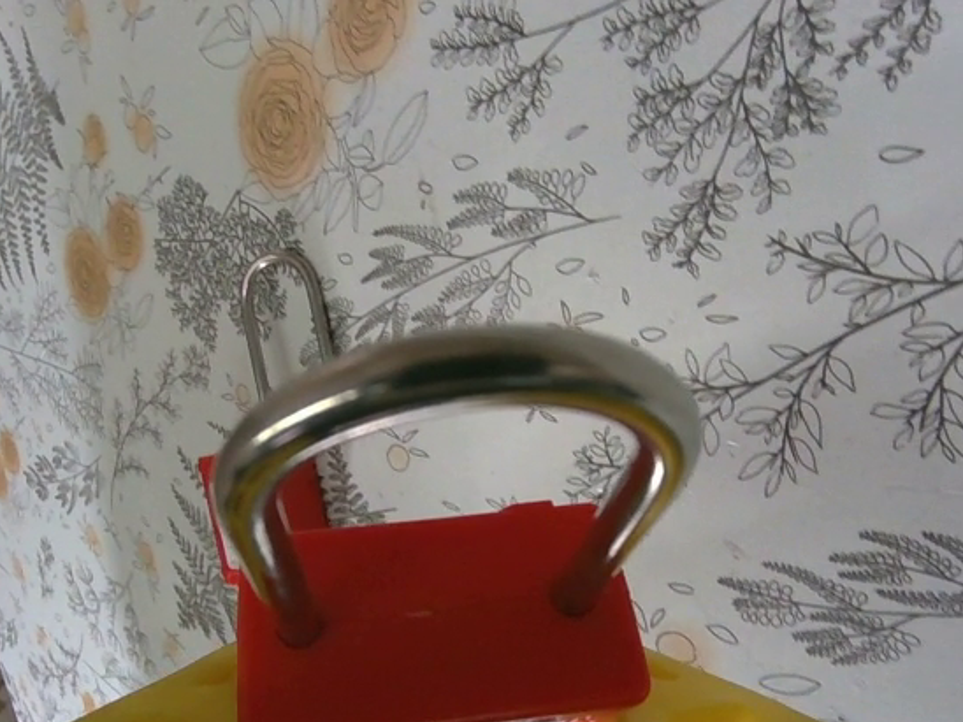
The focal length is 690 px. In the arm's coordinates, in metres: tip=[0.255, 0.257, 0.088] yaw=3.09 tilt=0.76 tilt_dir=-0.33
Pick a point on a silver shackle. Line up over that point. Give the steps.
Silver shackle: pixel (456, 378)
Where the gripper would land: (667, 519)
Error right in the image ≈ 0.028 m (as if seen from straight overhead; perspective puts the point's pixel left of the landing spot)
Error up in the image ≈ 0.050 m
Image right, in the arm's axes = (cos(yaw), sin(yaw)) = (cos(3.09), sin(3.09)) = (-0.999, 0.052)
Image up, in the arm's axes = (-sin(yaw), cos(yaw)) = (-0.052, -0.999)
Move = error right × image right + error up × image up = 0.028 × (-0.999, 0.052) + 0.050 × (-0.052, -0.999) = (-0.031, -0.048) m
Target = tip + move = (0.255, 0.257) + (-0.031, -0.048) = (0.224, 0.209) m
Distance to move = √((-0.031)² + (-0.048)²) = 0.057 m
Lined up already (within 0.02 m)? 0.057 ≥ 0.02, so no
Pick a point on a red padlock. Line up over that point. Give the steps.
Red padlock: pixel (447, 642)
Where the gripper would land: (667, 519)
Error right in the image ≈ 0.016 m (as if seen from straight overhead; perspective puts the point's pixel left of the landing spot)
Error up in the image ≈ 0.020 m (as if seen from straight overhead; perspective puts the point's pixel below the landing spot)
Image right, in the arm's axes = (cos(yaw), sin(yaw)) = (cos(3.09), sin(3.09)) = (-0.999, 0.052)
Image up, in the arm's axes = (-sin(yaw), cos(yaw)) = (-0.052, -0.999)
Move = error right × image right + error up × image up = 0.016 × (-0.999, 0.052) + 0.020 × (-0.052, -0.999) = (-0.017, -0.019) m
Target = tip + move = (0.255, 0.257) + (-0.017, -0.019) = (0.238, 0.238) m
Distance to move = √((-0.017)² + (-0.019)²) = 0.025 m
Lined up already (within 0.02 m)? 0.025 ≥ 0.02, so no
